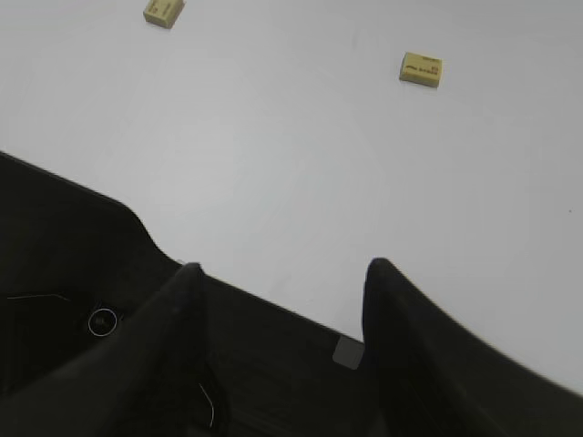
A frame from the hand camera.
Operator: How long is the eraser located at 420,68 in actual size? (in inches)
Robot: 1.3 inches
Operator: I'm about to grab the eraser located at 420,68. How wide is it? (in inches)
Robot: 0.9 inches
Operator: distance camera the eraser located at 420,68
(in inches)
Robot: 14.7 inches
